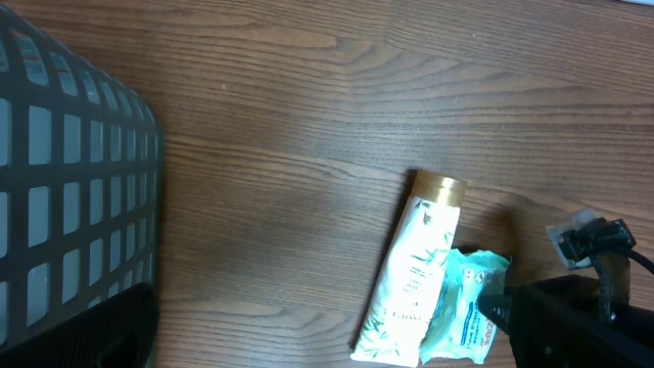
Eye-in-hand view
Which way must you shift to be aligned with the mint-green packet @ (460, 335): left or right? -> Hmm, right.
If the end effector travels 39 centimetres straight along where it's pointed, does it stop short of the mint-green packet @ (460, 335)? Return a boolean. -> false
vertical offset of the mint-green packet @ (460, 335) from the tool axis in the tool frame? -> It's 21.0 centimetres down.
